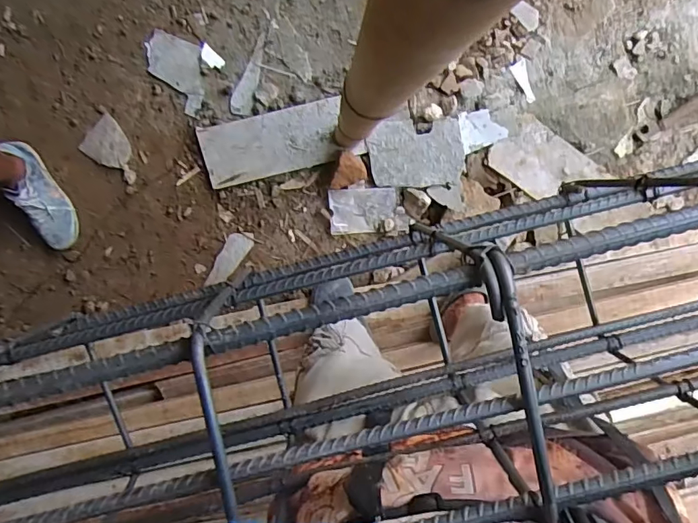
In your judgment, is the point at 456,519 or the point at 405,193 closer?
the point at 456,519

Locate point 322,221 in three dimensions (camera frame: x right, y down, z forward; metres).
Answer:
(-0.071, -0.107, 1.329)

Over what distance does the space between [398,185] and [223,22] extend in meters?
0.594

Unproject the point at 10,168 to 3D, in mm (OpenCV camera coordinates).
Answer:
(-790, -218, 1180)

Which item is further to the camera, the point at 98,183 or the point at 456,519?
the point at 98,183

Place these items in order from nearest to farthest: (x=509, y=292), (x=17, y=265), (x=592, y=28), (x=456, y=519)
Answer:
1. (x=509, y=292)
2. (x=456, y=519)
3. (x=592, y=28)
4. (x=17, y=265)

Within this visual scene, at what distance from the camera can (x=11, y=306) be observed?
4.543 feet

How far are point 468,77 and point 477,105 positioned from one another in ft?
0.243

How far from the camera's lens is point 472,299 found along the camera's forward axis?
1.193 meters

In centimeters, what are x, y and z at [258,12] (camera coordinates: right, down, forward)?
(-22.4, -62.0, 124.6)

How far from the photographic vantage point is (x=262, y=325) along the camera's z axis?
27.1 cm

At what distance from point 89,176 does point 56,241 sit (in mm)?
189

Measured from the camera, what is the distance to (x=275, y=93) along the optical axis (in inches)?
49.83

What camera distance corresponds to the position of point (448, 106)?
1.247m

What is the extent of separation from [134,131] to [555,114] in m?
1.069

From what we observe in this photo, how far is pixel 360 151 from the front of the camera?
128.1 centimetres

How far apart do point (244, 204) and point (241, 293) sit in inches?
39.05

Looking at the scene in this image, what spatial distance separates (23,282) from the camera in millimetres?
1367

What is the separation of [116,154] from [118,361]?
115.3 centimetres

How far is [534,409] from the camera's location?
271 millimetres

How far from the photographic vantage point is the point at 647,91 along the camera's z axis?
125.6cm

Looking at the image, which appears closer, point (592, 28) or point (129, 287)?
point (592, 28)

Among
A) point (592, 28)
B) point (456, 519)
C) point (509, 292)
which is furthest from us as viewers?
point (592, 28)
